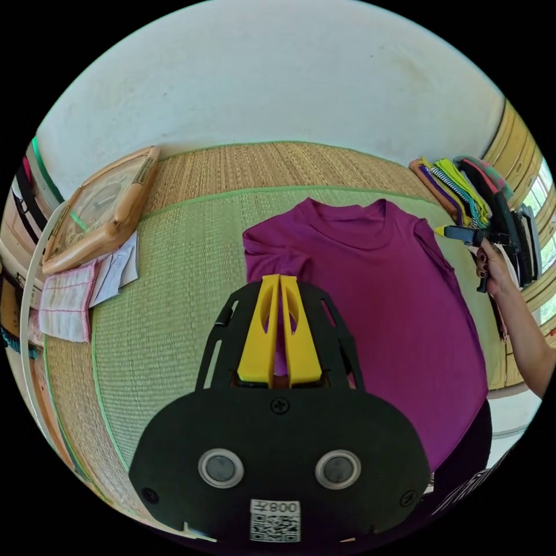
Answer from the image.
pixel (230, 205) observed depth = 31 cm
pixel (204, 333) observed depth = 22 cm
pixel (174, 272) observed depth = 25 cm
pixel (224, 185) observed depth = 34 cm
